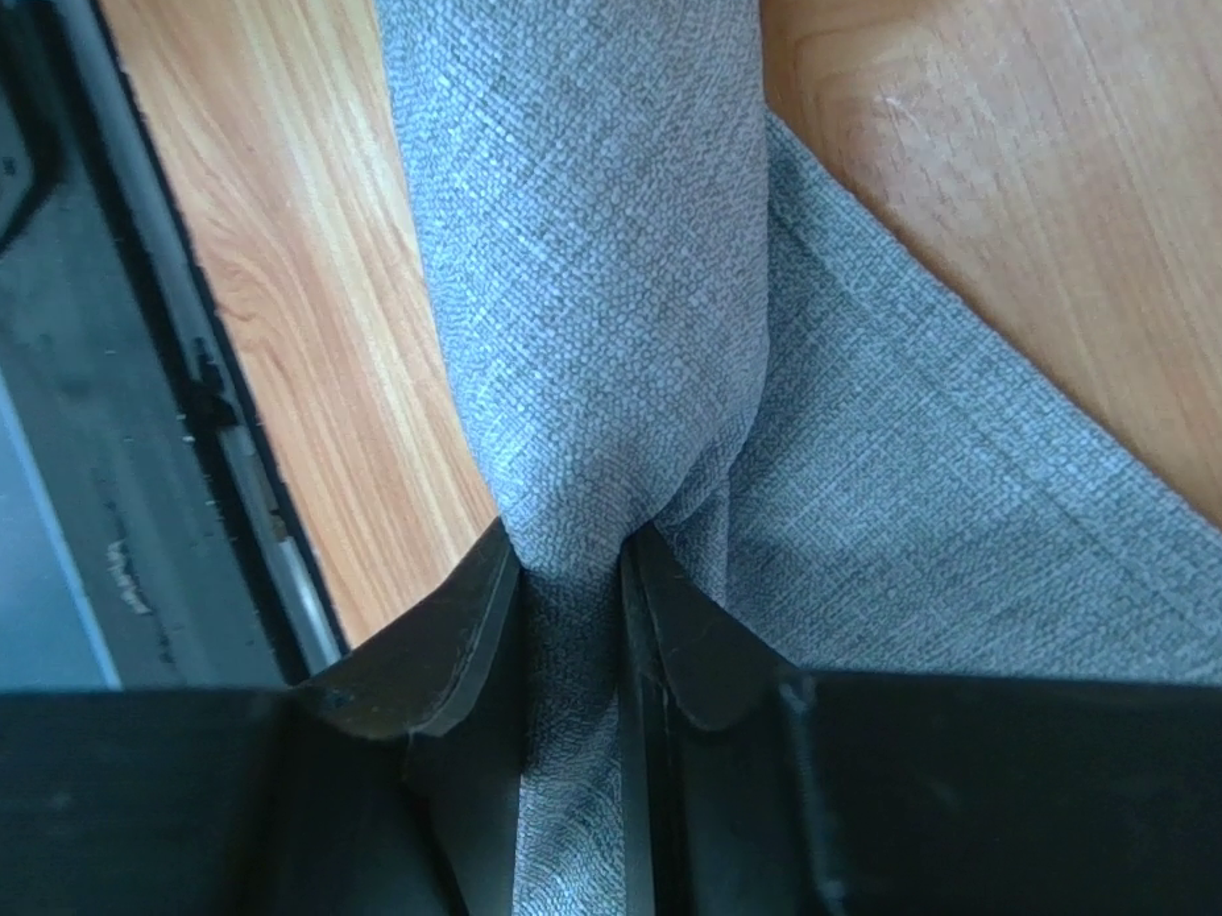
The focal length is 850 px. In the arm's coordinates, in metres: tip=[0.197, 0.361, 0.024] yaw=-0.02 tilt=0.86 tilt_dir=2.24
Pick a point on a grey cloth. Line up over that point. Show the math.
Grey cloth: at (732, 380)
Spot straight below the gripper: (610, 515)
Error right in the image ≈ 0.032 m
Error up in the image ≈ 0.032 m
Image right, in the arm's axes = (cos(yaw), sin(yaw)) = (cos(-0.02), sin(-0.02)) = (1.000, -0.020)
Image up, in the arm's axes = (-sin(yaw), cos(yaw)) = (0.020, 1.000)
Move = error right · image right + error up · image up = 0.032 · (1.000, -0.020) + 0.032 · (0.020, 1.000) = (0.033, 0.031) m
New position = tip + move = (0.197, 0.361) + (0.033, 0.031) = (0.230, 0.392) m
Length of the move = √(0.033² + 0.031²) = 0.045 m
Lined up already (within 0.02 m)? 0.045 ≥ 0.02, so no
